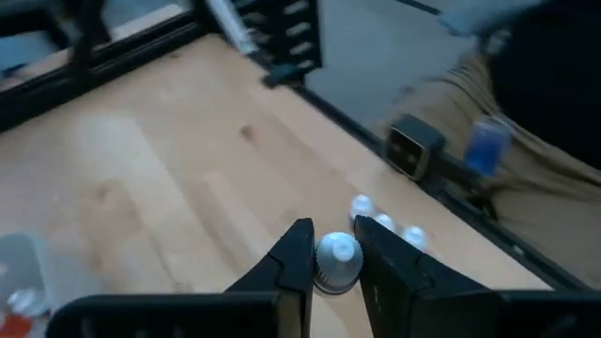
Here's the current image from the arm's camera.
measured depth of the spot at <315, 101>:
376 mm
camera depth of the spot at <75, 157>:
373 mm
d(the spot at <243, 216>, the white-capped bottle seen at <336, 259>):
222 mm
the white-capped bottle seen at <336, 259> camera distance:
82 mm
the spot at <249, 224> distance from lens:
287 mm
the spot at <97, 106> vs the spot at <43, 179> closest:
the spot at <43, 179>
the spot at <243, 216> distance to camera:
293 mm
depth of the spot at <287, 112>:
371 mm
